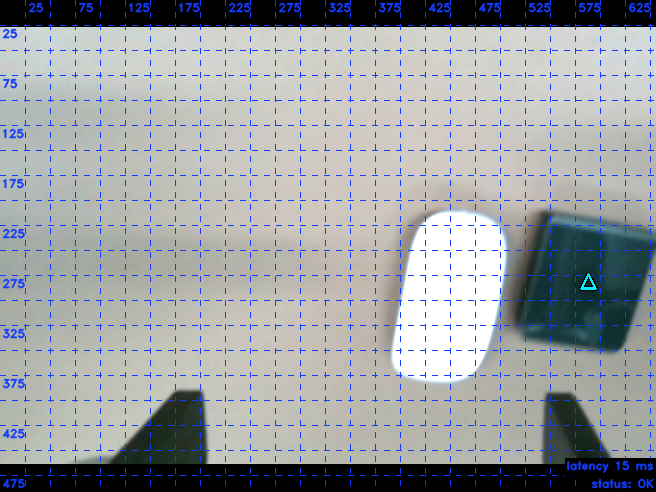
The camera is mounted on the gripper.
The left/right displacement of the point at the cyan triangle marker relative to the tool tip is 12.0 centimetres right.
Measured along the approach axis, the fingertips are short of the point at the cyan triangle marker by 19.2 centimetres.
